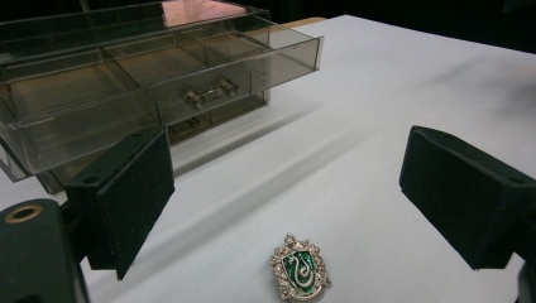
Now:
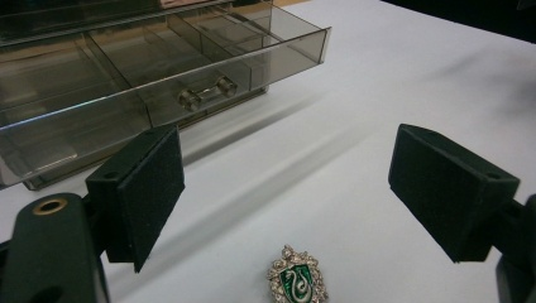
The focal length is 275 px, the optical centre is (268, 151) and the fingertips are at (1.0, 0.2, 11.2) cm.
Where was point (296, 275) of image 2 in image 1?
[298, 261]
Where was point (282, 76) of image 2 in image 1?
[280, 81]
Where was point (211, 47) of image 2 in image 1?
[215, 58]
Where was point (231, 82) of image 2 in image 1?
[233, 84]
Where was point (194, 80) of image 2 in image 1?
[199, 82]
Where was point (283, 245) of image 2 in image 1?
[286, 234]
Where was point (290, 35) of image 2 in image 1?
[285, 45]
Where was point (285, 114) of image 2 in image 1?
[286, 121]
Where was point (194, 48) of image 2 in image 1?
[200, 62]
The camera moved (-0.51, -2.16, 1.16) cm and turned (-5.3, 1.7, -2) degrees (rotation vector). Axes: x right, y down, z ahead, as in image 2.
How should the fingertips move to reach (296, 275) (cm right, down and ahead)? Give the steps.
Same point in image 1: (298, 261)
Lens distortion: small
With the camera's turn undone = (298, 261) rotated by (5.3, -1.7, 2) degrees = (286, 233)
Disparity in y = 233 − 275 = -42 px
Pixels from centre = 233 − 151 = 82 px
Depth = (focal length × move down − pixels from centre × move ahead) / disparity = (275 × (-2.16) − 82 × 1.16) / (-42) = (-594 − 95.12) / (-42) = -689.12 / (-42) = 16.4 cm
Right of the camera = (x − centre x) × depth / focal length = (296 − 268) × 16.4 / 275 = 1.7 cm
Down from the camera = (y − centre y) × depth / focal length = (275 − 151) × 16.4 / 275 = 7.4 cm
Offset = (right, down, depth) − fingertips = (1.7, 7.4, 16.4) − (1.0, 0.2, 11.2) = (0.7, 7.2, 5.2) cm
Would the fingertips close on that exact spot? no
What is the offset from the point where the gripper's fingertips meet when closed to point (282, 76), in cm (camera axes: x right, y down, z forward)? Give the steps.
Same point in image 1: (280, 81)
Lens distortion: small
With the camera's turn undone = (280, 81) rotated by (5.3, -1.7, 2) degrees = (275, 54)
Disparity in y = 54 − 76 = -22 px
Pixels from centre = 54 − 151 = -97 px
Depth = (focal length × move down − pixels from centre × move ahead) / disparity = (275 × (-2.16) − (-97) × 1.16) / (-22) = (-594 − (-112.52)) / (-22) = -481.48 / (-22) = 21.9 cm
Right of the camera = (x − centre x) × depth / focal length = (282 − 268) × 21.9 / 275 = 1.1 cm
Down from the camera = (y − centre y) × depth / focal length = (76 − 151) × 21.9 / 275 = -6.0 cm
Offset = (right, down, depth) − fingertips = (1.1, -6.0, 21.9) − (1.0, 0.2, 11.2) = (0.1, -6.2, 10.7) cm
Would the fingertips close on that exact spot? no
